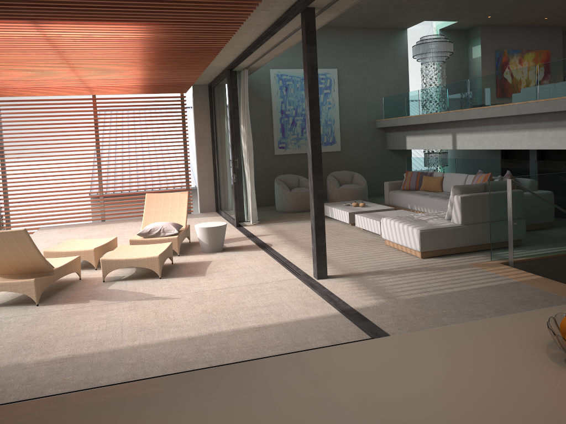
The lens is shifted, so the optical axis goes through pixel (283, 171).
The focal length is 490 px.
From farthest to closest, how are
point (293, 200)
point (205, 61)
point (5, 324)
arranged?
1. point (293, 200)
2. point (205, 61)
3. point (5, 324)

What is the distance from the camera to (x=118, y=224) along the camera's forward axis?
1028 centimetres

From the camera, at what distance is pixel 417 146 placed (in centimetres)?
1129

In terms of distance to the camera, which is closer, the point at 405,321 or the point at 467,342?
the point at 467,342

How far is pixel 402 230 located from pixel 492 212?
112cm

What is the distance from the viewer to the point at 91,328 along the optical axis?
429 centimetres

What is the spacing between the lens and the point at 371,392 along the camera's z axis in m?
1.21

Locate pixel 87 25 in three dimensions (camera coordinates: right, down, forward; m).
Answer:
(-1.92, -1.43, 4.80)

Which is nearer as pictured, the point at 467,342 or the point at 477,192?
the point at 467,342

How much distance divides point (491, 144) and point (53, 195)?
8939 mm

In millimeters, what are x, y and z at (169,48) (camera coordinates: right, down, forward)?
(-1419, -1528, 6102)

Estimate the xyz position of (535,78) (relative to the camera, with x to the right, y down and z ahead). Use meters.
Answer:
(3.99, -1.46, 7.71)

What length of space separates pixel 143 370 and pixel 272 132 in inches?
342

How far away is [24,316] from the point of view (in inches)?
186

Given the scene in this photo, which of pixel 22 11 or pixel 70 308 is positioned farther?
pixel 70 308

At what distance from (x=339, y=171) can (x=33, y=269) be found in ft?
24.3

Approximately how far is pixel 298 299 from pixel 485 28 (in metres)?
10.7

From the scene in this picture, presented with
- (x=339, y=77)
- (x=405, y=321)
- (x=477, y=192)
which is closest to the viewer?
(x=405, y=321)

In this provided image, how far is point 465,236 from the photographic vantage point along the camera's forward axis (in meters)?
6.13

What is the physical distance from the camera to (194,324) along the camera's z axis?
14.0ft

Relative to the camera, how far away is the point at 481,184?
20.9ft

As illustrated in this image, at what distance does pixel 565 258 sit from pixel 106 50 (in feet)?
20.2

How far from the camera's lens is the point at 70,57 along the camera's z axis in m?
6.30
